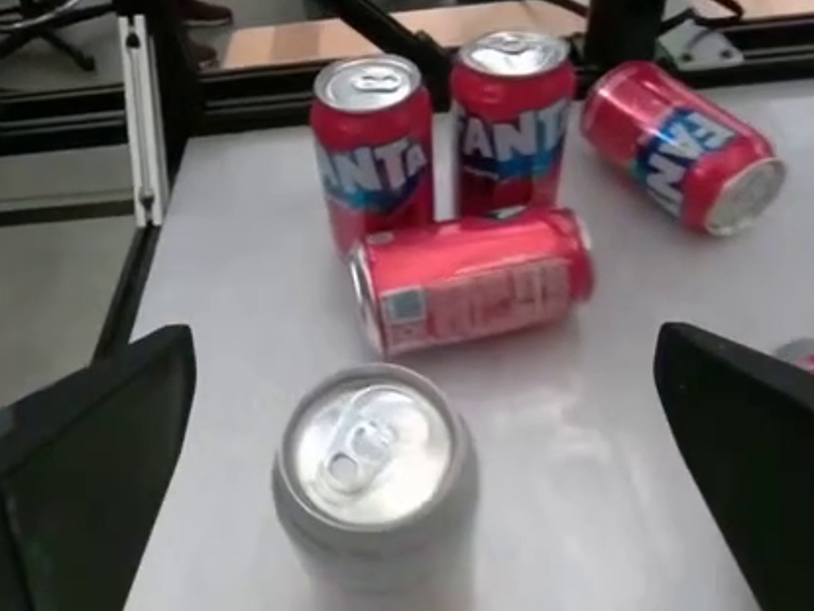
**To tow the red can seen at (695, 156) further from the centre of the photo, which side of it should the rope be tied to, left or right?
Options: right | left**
right

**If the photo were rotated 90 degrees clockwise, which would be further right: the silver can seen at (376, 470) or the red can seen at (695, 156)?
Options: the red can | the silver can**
the red can

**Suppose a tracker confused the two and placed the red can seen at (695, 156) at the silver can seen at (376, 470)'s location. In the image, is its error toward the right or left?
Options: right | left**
left

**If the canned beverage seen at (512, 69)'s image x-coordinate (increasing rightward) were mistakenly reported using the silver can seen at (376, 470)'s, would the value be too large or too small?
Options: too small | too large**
too small

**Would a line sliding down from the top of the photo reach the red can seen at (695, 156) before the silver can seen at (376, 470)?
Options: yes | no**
yes

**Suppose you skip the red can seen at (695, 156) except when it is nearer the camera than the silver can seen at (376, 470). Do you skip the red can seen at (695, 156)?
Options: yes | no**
yes

